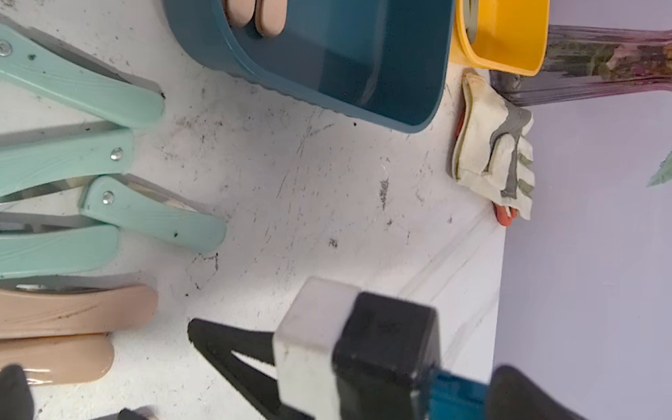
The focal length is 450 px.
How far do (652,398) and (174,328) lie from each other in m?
0.695

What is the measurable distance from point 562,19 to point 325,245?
0.599m

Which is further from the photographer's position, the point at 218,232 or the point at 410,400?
the point at 218,232

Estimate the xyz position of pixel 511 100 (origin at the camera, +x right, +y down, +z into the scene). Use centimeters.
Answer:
(23.0, -14.2, 63.9)

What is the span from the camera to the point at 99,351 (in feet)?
0.784

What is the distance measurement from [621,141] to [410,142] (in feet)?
1.331

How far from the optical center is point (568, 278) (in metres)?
0.773

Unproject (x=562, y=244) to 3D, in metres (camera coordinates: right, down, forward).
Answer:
(0.337, 0.041, 0.774)

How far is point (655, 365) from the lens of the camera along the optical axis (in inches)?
28.36

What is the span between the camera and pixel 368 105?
1.311ft

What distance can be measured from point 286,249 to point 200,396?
111 mm

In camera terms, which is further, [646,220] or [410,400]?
[646,220]

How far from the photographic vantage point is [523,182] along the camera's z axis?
2.315ft

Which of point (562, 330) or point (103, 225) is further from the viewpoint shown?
point (562, 330)

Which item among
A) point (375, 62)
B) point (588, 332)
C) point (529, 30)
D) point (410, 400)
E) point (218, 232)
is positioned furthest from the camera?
point (588, 332)

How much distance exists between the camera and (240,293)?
32.6 centimetres

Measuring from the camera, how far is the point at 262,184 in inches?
12.82

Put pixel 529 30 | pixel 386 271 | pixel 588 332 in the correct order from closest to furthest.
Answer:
1. pixel 386 271
2. pixel 529 30
3. pixel 588 332

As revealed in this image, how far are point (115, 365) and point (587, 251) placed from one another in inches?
27.53

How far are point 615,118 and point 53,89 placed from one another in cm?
75.5

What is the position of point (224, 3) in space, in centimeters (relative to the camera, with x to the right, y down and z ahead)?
(-7.1, -12.2, 26.4)

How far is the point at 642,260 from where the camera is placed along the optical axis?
71.9 cm

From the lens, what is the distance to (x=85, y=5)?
205 mm
